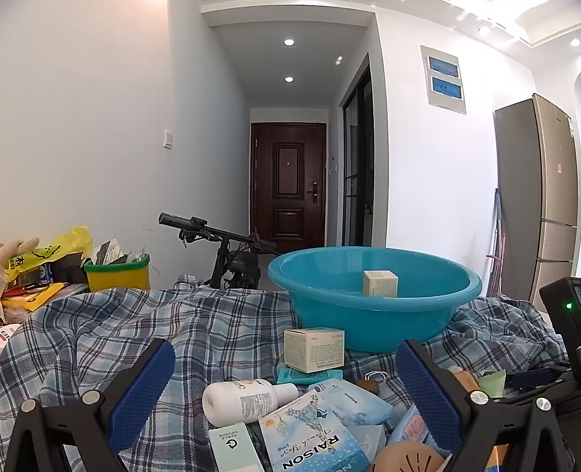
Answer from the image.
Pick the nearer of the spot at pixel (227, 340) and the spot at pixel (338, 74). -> The nearer one is the spot at pixel (227, 340).
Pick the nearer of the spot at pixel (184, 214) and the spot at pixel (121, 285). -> The nearer one is the spot at pixel (121, 285).
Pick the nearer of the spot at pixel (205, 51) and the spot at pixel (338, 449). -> The nearer one is the spot at pixel (338, 449).
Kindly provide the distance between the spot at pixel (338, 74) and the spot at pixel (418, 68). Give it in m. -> Around 1.52 metres, point to point.
